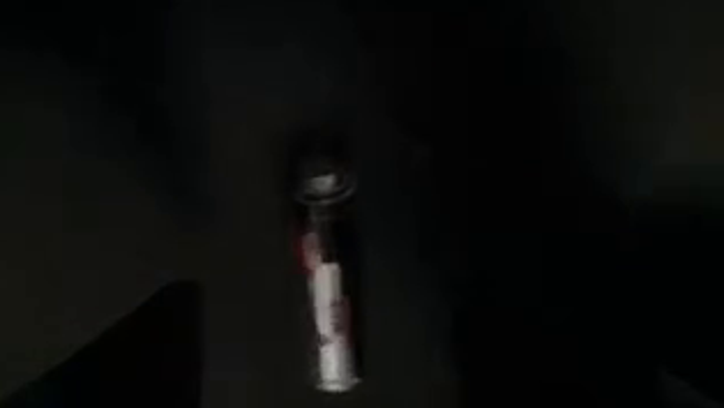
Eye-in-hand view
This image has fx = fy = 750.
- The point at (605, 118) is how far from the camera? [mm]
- Roughly 114 millimeters
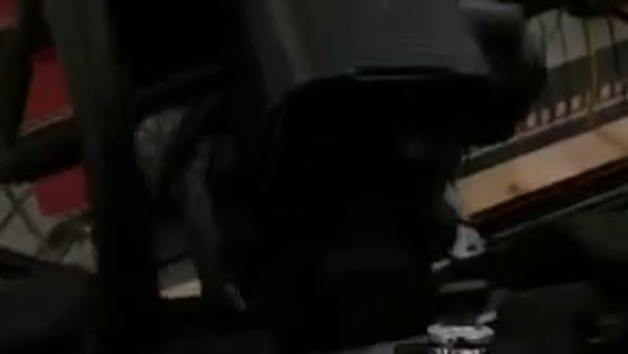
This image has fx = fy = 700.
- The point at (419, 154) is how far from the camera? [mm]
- Roughly 158 millimeters
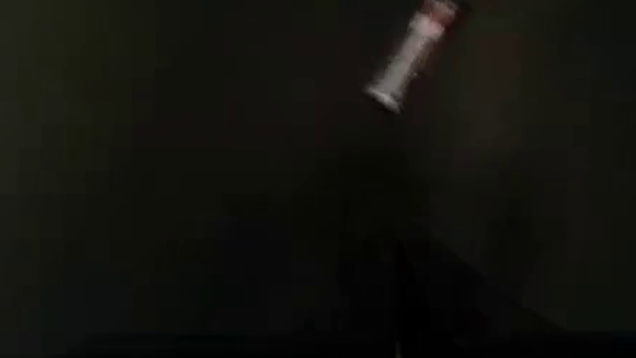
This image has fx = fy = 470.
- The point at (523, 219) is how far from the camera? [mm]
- Roughly 151 millimeters
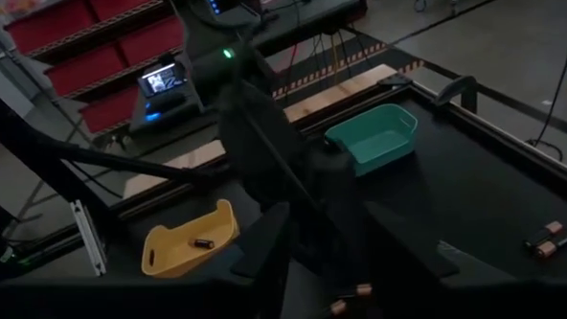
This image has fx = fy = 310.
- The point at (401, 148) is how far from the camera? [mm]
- Roughly 533 millimeters
